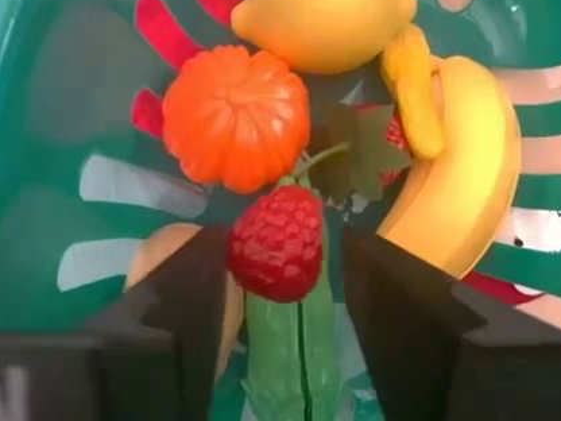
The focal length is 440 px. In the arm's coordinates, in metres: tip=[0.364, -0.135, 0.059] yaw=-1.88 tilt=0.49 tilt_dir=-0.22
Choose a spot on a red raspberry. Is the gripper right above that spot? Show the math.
Red raspberry: at (275, 240)
Spot straight below the gripper: (277, 251)
Offset right in the image ≈ -0.001 m
Offset up in the image ≈ 0.003 m
Image right, in the arm's axes = (cos(yaw), sin(yaw)) = (cos(-1.88), sin(-1.88)) = (-0.304, -0.953)
Image up, in the arm's axes = (-sin(yaw), cos(yaw)) = (0.953, -0.304)
Move = offset right × image right + offset up × image up = -0.001 × (-0.304, -0.953) + 0.003 × (0.953, -0.304) = (0.003, 0.000) m
Target = tip + move = (0.364, -0.135) + (0.003, 0.000) = (0.367, -0.135) m
Distance to move = √(0.003² + 0.000²) = 0.003 m
Lined up (within 0.02 m)? 0.003 < 0.02, so yes
